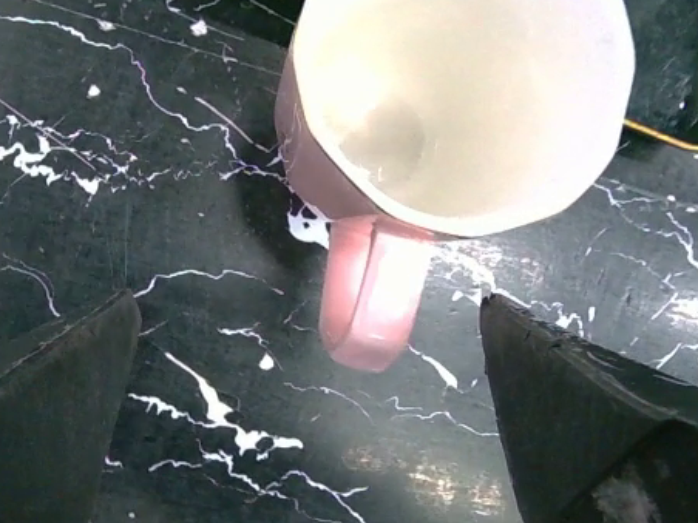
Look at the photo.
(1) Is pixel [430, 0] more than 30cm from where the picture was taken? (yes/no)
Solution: no
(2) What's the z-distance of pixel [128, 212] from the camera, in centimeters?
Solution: 22.8cm
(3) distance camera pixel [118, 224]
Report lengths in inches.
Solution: 9.0in
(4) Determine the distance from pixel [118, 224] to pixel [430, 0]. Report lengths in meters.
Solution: 0.140m
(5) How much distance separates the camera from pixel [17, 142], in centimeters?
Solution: 22.0cm
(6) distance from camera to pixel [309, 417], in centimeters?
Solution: 24.2cm
